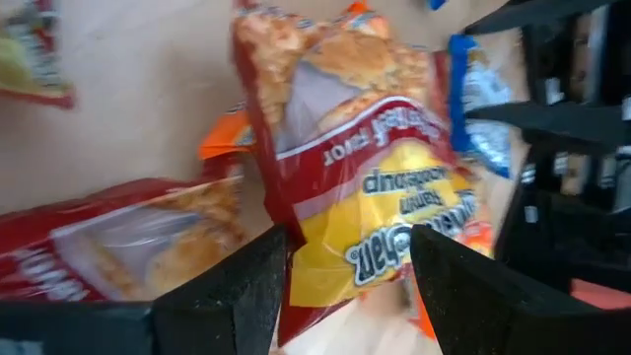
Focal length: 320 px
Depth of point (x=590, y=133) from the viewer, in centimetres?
17.6
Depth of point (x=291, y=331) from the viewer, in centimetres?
10.9
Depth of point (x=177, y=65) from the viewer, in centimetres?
12.3
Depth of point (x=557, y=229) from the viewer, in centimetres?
69.3
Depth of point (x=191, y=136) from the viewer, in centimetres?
12.7
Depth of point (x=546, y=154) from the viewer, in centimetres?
22.9
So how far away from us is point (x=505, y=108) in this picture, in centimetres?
17.4
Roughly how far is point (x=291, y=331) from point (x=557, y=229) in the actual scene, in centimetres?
79.3
